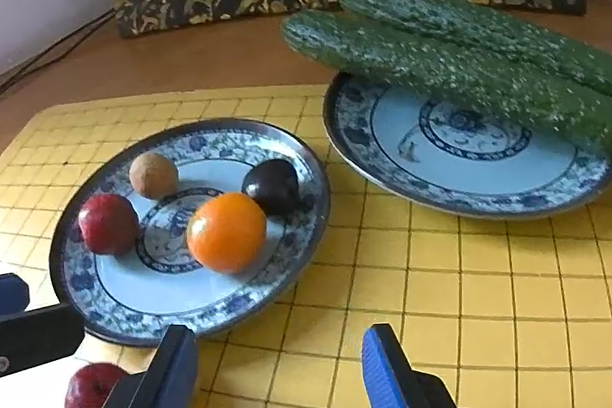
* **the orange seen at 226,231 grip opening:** 3.1 cm.
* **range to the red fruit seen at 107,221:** 20.6 cm.
